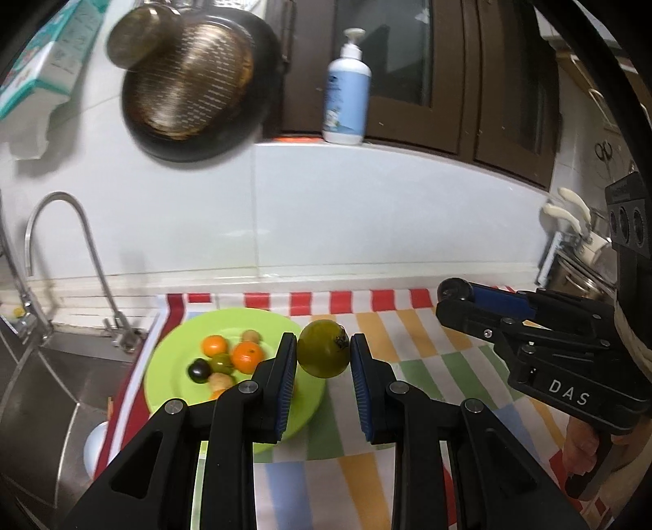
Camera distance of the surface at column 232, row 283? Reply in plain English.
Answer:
I'd say 365 millimetres.
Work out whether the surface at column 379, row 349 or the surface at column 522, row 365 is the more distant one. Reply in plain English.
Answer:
The surface at column 379, row 349, it's more distant.
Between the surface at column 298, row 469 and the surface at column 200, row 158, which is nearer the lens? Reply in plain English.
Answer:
It's the surface at column 298, row 469.
